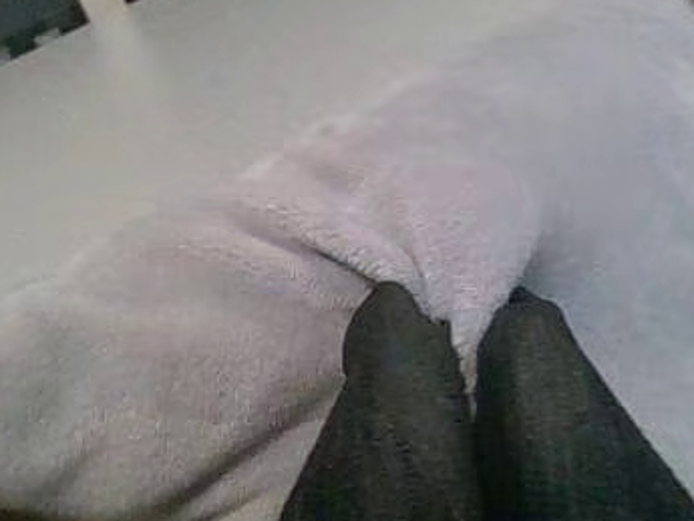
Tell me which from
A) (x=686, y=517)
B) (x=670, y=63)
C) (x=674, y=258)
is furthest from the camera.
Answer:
(x=670, y=63)

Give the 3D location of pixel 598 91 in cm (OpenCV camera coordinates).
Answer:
(4.2, -2.8, 13.6)

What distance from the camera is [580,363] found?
0.257 ft

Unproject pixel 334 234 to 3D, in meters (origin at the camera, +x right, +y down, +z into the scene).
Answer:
(-0.001, -0.003, 0.103)

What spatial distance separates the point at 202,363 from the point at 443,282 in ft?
0.106

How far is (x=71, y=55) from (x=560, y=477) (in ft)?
3.426

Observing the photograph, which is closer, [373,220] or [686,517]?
[686,517]

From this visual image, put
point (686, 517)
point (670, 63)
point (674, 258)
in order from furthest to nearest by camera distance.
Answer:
1. point (670, 63)
2. point (674, 258)
3. point (686, 517)

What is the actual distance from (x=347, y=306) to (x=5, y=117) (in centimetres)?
90.3

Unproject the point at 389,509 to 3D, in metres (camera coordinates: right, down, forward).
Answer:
(0.003, 0.019, 0.062)

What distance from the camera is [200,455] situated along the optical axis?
10.3 cm

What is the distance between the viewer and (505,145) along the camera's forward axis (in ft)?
0.388

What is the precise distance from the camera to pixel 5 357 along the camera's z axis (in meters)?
0.101

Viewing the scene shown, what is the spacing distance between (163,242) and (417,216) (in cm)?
3.4

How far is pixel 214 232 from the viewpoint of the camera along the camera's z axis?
109 mm

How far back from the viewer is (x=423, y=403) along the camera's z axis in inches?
2.78

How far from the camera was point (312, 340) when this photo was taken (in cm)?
10.4

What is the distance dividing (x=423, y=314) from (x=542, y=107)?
53mm

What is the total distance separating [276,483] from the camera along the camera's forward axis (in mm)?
108

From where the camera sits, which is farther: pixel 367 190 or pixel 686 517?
pixel 367 190

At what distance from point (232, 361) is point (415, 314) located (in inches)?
1.10

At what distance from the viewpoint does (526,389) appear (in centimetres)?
7.4

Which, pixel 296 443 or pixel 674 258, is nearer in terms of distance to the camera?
pixel 296 443
